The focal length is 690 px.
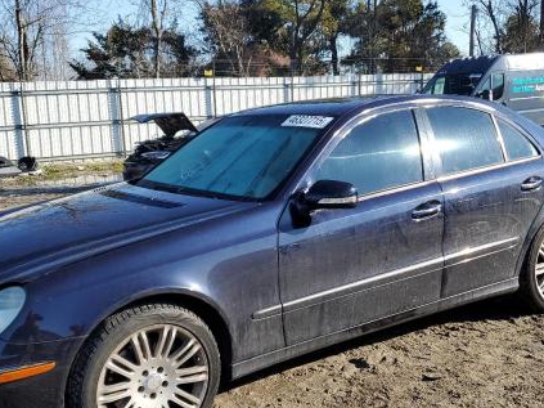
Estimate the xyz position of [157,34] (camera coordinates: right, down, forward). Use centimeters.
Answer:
(-422, -624, 2571)

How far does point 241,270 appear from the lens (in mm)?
3439

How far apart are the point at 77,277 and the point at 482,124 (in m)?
2.99

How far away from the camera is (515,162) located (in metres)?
4.79

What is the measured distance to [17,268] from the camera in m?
3.11

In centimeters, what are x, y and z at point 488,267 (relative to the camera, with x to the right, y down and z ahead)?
(141, 41, 455)

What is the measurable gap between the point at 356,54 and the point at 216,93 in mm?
22049

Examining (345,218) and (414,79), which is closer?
(345,218)

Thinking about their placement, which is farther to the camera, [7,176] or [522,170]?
[7,176]

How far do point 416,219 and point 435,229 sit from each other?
18 cm

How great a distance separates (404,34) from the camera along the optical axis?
4875 cm

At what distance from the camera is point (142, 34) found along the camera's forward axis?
34.2 metres

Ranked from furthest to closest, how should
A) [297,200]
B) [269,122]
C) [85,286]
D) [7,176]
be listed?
1. [7,176]
2. [269,122]
3. [297,200]
4. [85,286]

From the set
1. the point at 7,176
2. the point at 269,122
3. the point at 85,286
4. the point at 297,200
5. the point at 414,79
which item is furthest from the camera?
the point at 414,79

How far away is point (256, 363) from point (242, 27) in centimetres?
4084

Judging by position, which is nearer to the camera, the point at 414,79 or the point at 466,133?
the point at 466,133

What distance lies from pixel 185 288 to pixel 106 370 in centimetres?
52

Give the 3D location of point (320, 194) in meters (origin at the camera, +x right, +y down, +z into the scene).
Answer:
(0.25, -0.05, 3.59)

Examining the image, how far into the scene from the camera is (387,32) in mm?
47736

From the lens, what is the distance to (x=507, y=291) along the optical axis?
4.75 m

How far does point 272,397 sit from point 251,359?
1.25 ft

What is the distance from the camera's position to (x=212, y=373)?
3368 millimetres

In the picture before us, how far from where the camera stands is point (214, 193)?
3954 millimetres
